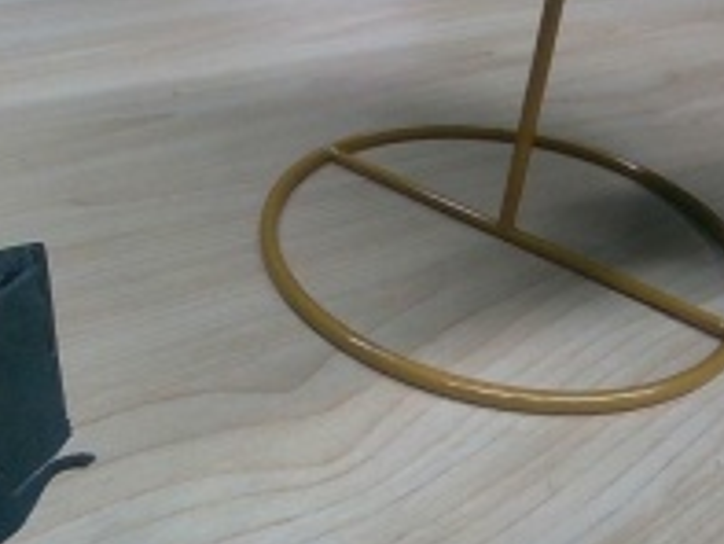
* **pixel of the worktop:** [45, 90]
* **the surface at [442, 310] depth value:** 9.2 in.
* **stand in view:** Yes.
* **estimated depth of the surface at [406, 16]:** 17.9 in.
